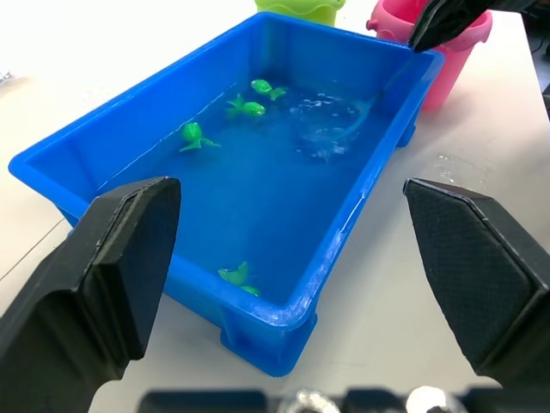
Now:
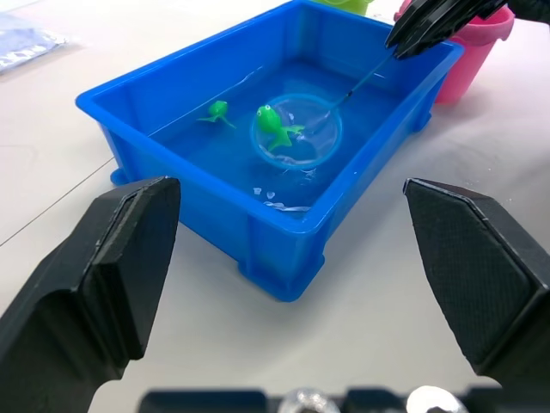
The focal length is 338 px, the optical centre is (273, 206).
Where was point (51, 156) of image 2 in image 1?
out of view
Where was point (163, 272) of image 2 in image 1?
on the gripper
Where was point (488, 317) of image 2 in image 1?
on the gripper
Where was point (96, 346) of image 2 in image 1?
on the gripper
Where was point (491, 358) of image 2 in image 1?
on the gripper
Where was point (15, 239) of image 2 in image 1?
out of view
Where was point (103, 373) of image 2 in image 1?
on the gripper
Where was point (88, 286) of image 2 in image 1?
on the gripper
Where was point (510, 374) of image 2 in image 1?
on the gripper
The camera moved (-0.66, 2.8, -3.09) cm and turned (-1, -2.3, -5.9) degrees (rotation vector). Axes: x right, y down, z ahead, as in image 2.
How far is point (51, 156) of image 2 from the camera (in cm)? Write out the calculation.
Same point in image 1: out of view, so can't triangulate
Depth ≈ 30.2 cm
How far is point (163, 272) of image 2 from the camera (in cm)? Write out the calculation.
Same point in image 1: it moves with the camera, so can't triangulate
Depth ≈ 8.1 cm
